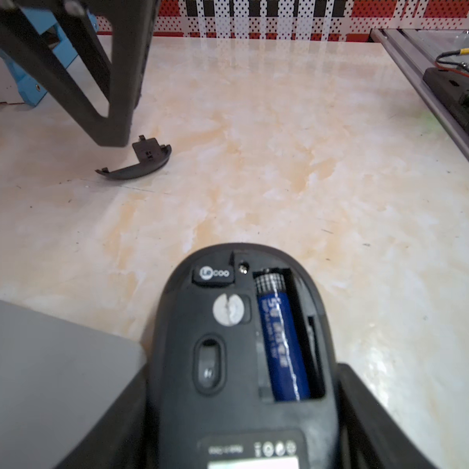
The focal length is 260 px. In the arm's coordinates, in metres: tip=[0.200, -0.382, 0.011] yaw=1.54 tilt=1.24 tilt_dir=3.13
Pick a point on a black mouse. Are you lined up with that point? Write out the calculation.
Black mouse: at (209, 413)
Spot straight below the gripper: (244, 381)
Offset right in the picture ≈ -0.009 m
Offset up in the picture ≈ -0.014 m
Picture right, in the arm's axes = (cos(yaw), sin(yaw)) = (cos(1.54), sin(1.54)) = (0.031, 1.000)
Picture up, in the arm's axes = (-sin(yaw), cos(yaw)) = (-1.000, 0.031)
Move = offset right · picture right + offset up · picture up = -0.009 · (0.031, 1.000) + (-0.014) · (-1.000, 0.031) = (0.014, -0.009) m
New position = tip + move = (0.200, -0.382) + (0.014, -0.009) = (0.214, -0.391) m
Length of the move = √(0.014² + (-0.009)²) = 0.017 m
Lined up (within 0.02 m)? 0.017 < 0.02, so yes
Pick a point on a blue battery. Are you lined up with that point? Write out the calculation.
Blue battery: at (282, 344)
Spot straight below the gripper: (244, 381)
Offset right in the picture ≈ 0.012 m
Offset up in the picture ≈ 0.002 m
Picture right, in the arm's axes = (cos(yaw), sin(yaw)) = (cos(1.54), sin(1.54)) = (0.031, 1.000)
Picture up, in the arm's axes = (-sin(yaw), cos(yaw)) = (-1.000, 0.031)
Move = offset right · picture right + offset up · picture up = 0.012 · (0.031, 1.000) + 0.002 · (-1.000, 0.031) = (-0.002, 0.012) m
New position = tip + move = (0.200, -0.382) + (-0.002, 0.012) = (0.198, -0.370) m
Length of the move = √((-0.002)² + 0.012²) = 0.012 m
Lined up (within 0.02 m)? 0.012 < 0.02, so yes
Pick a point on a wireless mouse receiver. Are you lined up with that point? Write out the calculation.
Wireless mouse receiver: at (215, 274)
Spot straight below the gripper: (244, 381)
Offset right in the picture ≈ -0.009 m
Offset up in the picture ≈ 0.023 m
Picture right, in the arm's axes = (cos(yaw), sin(yaw)) = (cos(1.54), sin(1.54)) = (0.031, 1.000)
Picture up, in the arm's axes = (-sin(yaw), cos(yaw)) = (-1.000, 0.031)
Move = offset right · picture right + offset up · picture up = -0.009 · (0.031, 1.000) + 0.023 · (-1.000, 0.031) = (-0.023, -0.008) m
New position = tip + move = (0.200, -0.382) + (-0.023, -0.008) = (0.177, -0.390) m
Length of the move = √((-0.023)² + (-0.008)²) = 0.024 m
Lined up (within 0.02 m)? 0.024 ≥ 0.02, so no
